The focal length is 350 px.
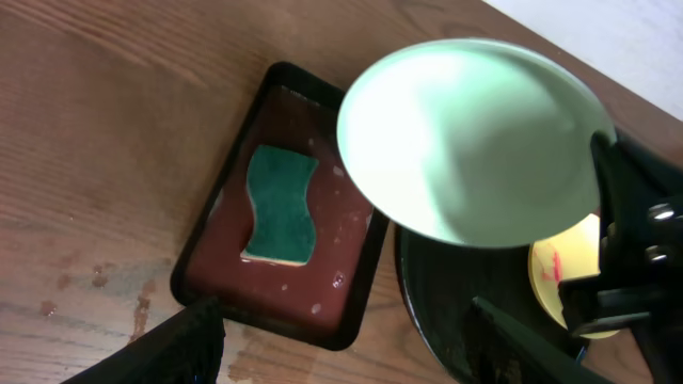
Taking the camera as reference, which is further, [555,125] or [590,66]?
[590,66]

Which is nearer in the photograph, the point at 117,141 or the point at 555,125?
the point at 555,125

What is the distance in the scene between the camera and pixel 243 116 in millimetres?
390

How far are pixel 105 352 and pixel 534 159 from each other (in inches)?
14.95

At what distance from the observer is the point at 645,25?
603 millimetres

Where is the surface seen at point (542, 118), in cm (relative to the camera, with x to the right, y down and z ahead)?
(12.0, -4.5, 20.8)

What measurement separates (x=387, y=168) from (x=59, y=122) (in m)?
0.31

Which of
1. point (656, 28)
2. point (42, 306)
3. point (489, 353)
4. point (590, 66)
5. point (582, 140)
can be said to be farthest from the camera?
point (590, 66)

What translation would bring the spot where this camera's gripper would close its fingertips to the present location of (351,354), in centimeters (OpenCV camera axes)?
(0.9, 14.8, 29.2)

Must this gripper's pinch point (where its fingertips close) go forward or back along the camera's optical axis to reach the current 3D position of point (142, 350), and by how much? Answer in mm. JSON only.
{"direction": "back", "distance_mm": 32}

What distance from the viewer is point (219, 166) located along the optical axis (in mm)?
369

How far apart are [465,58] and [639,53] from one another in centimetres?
72.2

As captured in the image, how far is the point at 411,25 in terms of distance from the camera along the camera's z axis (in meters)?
0.52

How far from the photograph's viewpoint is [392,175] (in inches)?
11.04

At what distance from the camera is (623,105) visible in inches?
28.49

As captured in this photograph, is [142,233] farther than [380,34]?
No

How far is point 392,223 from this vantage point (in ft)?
1.45

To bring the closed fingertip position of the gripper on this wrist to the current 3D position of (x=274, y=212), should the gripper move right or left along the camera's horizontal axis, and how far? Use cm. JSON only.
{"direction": "left", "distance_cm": 7.0}

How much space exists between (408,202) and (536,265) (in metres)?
0.33

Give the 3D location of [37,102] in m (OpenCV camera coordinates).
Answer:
(-0.282, -0.083, 0.315)

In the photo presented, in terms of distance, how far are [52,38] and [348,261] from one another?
373 mm

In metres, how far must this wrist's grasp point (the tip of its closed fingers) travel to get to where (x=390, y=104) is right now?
0.16

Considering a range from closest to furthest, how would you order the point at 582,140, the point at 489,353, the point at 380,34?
the point at 489,353 → the point at 582,140 → the point at 380,34

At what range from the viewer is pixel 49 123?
0.32 meters

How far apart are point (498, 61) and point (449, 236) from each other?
0.15 meters

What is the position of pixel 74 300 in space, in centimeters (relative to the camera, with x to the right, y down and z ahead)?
(-23.5, 9.3, 29.8)

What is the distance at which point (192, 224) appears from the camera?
347mm
